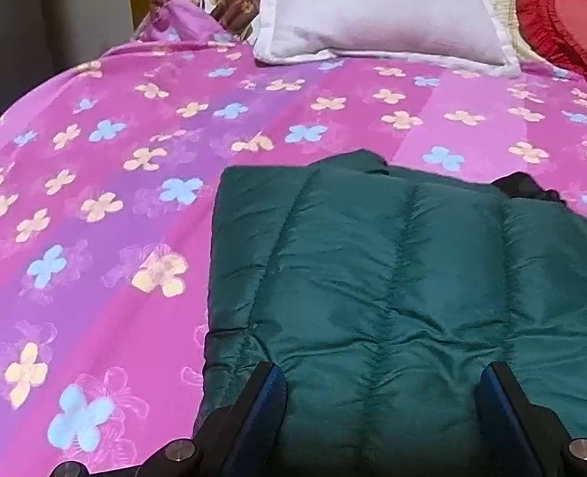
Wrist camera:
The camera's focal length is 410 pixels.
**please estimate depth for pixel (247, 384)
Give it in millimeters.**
Approximately 107 mm.

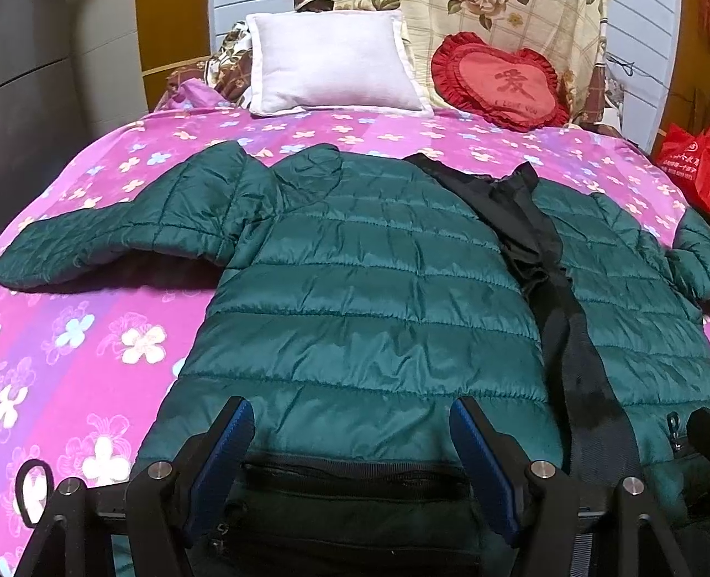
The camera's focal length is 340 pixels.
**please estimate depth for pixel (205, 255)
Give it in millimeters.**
Approximately 217 mm.

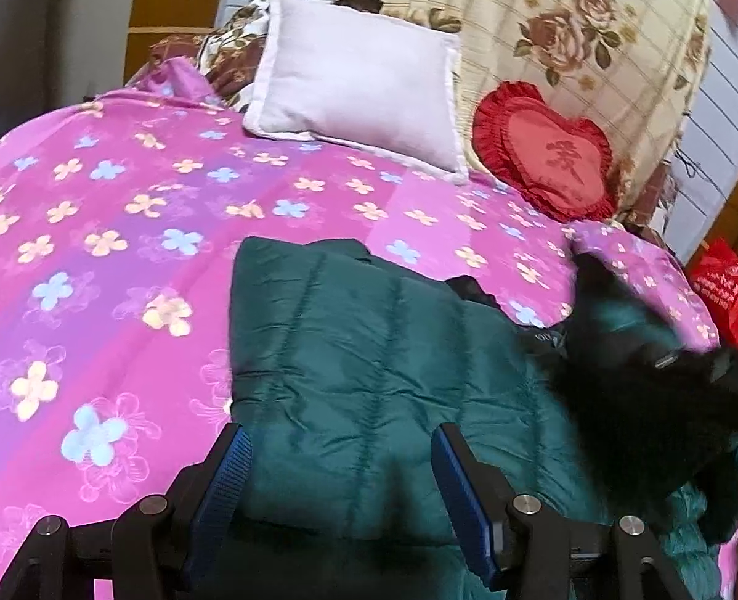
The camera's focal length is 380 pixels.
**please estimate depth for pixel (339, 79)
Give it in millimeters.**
Approximately 579 mm.

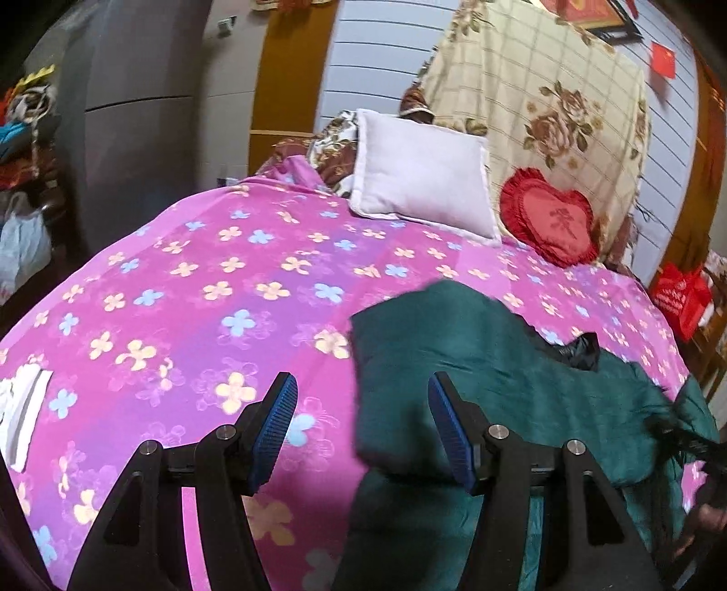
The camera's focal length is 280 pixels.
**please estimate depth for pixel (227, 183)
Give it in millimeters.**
Approximately 1271 mm.

